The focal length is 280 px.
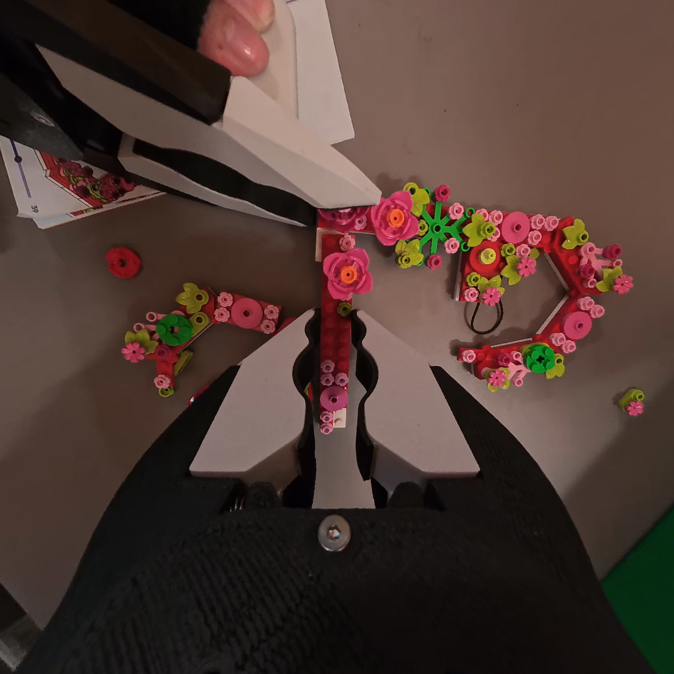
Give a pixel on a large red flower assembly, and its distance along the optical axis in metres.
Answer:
[510,233], 0.144 metres

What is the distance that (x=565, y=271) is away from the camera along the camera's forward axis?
6.13 inches

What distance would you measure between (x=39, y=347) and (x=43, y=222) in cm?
6.9

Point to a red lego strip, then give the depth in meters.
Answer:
(335,339), 0.152 meters

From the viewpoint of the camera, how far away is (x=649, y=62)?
147 millimetres

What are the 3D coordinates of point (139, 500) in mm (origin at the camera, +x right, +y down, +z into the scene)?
(-41, 34, 59)

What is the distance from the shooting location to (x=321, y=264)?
0.522 ft

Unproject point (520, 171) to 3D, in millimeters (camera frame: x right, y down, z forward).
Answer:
(100, -91, 154)

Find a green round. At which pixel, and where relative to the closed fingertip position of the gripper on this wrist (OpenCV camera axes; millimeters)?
[174, 329], offset (-83, 10, -8)

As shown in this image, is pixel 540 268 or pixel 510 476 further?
pixel 540 268

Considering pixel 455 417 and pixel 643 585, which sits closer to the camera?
pixel 455 417

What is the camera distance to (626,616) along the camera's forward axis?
19.0 cm

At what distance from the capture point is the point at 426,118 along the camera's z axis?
0.483 feet

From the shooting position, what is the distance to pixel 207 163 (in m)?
0.122

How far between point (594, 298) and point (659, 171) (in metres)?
0.075

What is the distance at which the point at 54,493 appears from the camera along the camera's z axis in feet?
0.581

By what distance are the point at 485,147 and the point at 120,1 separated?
15.7 cm

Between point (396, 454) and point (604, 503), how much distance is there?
0.237m

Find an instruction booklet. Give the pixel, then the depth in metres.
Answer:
(73, 189), 0.141 metres

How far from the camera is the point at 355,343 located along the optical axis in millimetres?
127

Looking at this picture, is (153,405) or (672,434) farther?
(672,434)
